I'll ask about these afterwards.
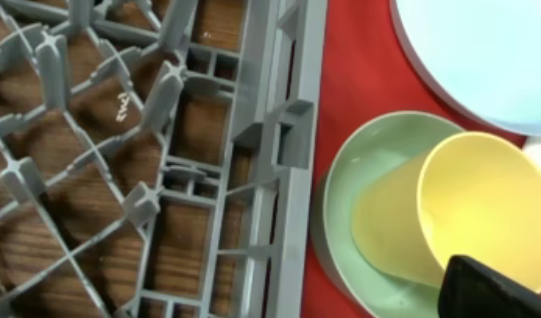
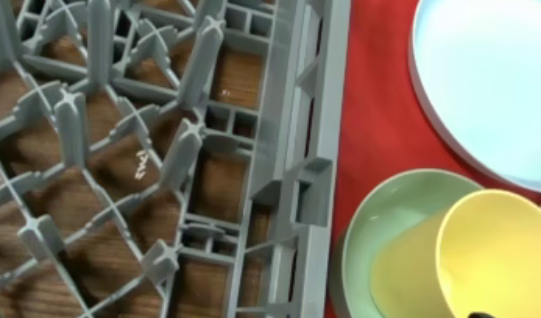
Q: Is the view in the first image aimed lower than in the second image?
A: yes
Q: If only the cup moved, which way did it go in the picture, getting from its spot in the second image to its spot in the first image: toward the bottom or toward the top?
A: toward the top
